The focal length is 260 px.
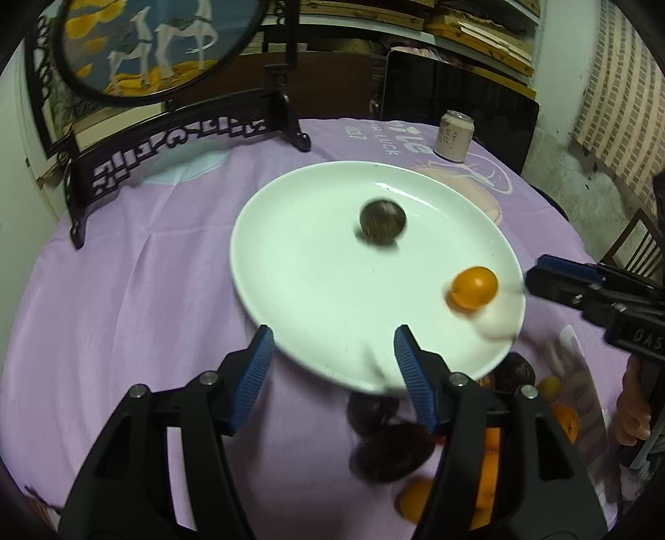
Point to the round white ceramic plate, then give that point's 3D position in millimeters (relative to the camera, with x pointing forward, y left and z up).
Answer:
[291, 258], at (211, 34, 5)

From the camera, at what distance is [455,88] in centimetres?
81.8

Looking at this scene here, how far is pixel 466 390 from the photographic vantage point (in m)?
0.067

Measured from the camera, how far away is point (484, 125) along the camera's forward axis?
95.2cm

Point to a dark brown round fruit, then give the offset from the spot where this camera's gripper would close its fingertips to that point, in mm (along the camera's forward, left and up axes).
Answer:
[382, 221], offset (86, -44, 71)

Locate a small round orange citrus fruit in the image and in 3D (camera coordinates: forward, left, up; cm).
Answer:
(474, 288), at (16.9, -10.6, -1.8)

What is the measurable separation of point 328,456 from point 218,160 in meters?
0.392

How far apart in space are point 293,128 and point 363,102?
750 millimetres

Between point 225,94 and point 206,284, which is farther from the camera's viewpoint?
point 225,94

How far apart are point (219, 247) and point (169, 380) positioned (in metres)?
0.130

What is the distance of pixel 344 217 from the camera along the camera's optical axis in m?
0.255

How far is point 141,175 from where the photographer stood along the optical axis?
1.014ft

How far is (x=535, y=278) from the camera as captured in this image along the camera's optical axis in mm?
118

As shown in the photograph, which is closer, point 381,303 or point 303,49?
point 381,303

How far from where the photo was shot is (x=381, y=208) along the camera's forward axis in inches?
8.53

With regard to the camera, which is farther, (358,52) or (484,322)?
(358,52)

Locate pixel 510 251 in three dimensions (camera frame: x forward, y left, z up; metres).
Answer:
(0.208, -0.175, 0.012)

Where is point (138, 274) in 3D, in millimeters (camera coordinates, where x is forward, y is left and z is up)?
(189, 182, -10)

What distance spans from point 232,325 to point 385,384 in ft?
0.374

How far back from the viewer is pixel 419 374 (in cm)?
8.3
